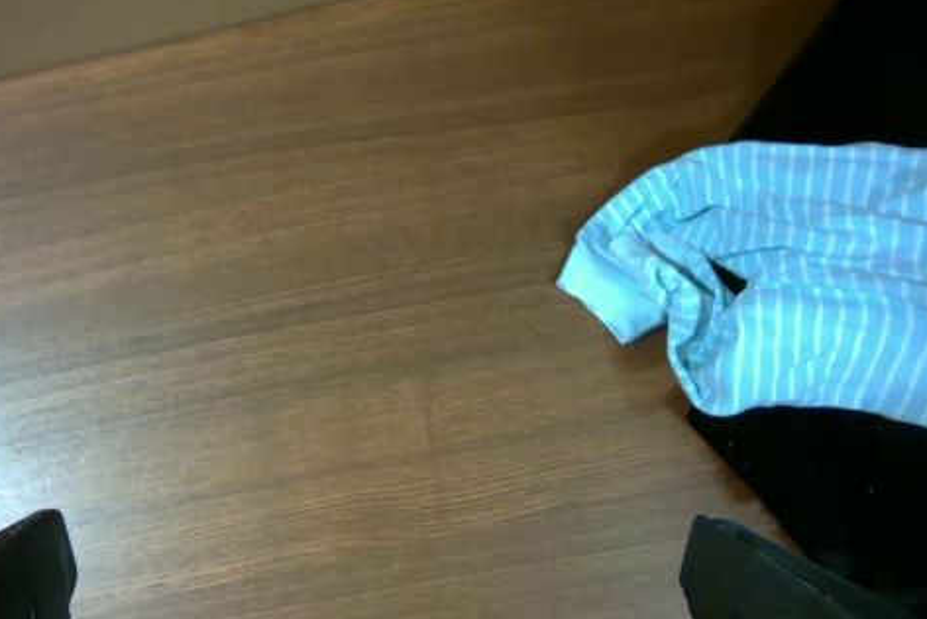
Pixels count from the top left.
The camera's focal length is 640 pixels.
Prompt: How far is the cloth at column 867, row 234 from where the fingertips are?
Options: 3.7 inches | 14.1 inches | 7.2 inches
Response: 14.1 inches

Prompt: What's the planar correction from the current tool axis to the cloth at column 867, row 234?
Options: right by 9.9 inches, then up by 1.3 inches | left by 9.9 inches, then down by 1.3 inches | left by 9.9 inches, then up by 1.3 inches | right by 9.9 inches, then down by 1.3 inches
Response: right by 9.9 inches, then down by 1.3 inches

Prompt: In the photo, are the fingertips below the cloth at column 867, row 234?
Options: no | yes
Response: yes

